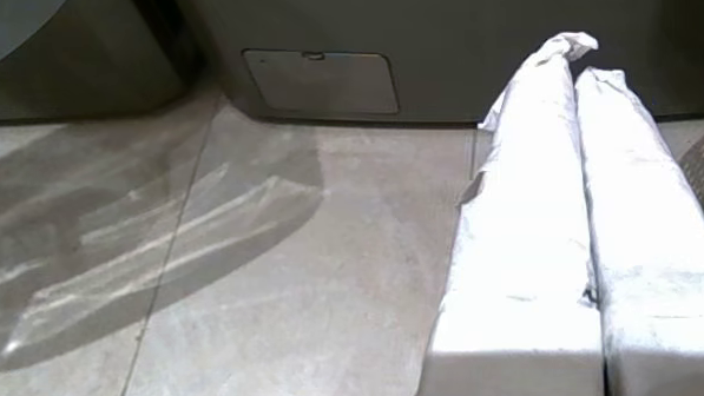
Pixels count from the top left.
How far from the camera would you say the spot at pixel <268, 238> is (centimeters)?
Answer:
89.9 cm from the camera.
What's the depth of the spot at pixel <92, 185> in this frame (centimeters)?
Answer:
Somewhere near 97.9 cm.
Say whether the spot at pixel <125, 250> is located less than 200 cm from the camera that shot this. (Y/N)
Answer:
Y
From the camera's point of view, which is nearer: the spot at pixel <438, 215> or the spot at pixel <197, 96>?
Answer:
It's the spot at pixel <438, 215>.
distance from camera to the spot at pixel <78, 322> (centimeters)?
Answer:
Around 89.4 cm.
